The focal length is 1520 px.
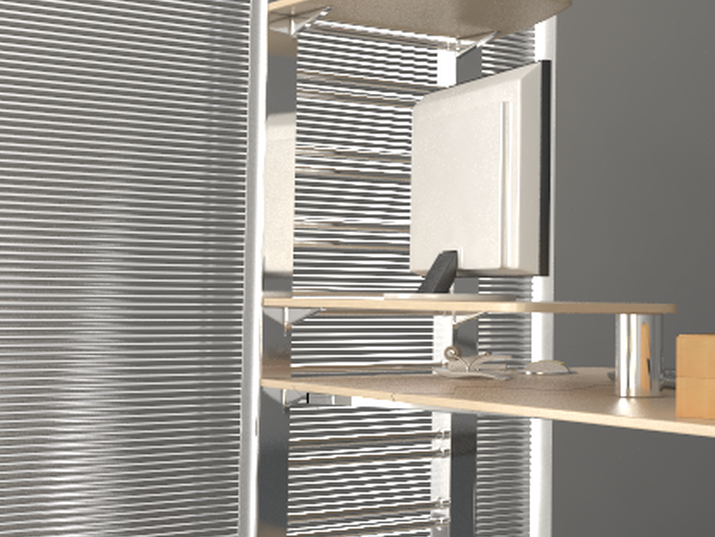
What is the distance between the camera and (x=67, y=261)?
381cm

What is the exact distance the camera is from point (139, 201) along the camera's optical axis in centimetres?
392

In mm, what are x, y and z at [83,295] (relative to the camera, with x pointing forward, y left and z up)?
(3839, 670, -65)

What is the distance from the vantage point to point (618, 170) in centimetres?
471

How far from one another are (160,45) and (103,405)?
92 cm

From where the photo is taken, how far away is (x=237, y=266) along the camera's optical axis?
4.07 meters

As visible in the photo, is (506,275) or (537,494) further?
(537,494)

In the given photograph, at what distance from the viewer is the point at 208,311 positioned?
13.2 ft

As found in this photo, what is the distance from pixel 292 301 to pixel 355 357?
1.35 m

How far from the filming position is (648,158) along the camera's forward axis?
4.78 meters

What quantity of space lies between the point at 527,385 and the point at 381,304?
369 mm

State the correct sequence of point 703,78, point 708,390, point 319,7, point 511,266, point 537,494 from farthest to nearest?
1. point 703,78
2. point 537,494
3. point 319,7
4. point 511,266
5. point 708,390

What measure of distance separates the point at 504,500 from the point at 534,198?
2.11 m

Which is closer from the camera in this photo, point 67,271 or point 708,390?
point 708,390

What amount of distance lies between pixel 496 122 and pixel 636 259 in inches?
86.6

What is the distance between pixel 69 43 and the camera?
382 centimetres

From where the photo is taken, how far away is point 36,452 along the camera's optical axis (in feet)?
12.4

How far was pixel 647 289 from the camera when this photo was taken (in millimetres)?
4767

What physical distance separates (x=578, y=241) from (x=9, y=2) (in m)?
1.83

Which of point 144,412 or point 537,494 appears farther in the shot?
point 537,494

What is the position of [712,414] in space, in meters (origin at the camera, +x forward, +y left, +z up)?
(2.09, -0.49, -0.20)

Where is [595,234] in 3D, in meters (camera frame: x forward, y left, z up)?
(4.65, -0.74, 0.11)

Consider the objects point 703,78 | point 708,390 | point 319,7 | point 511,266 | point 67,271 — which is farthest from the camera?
point 703,78
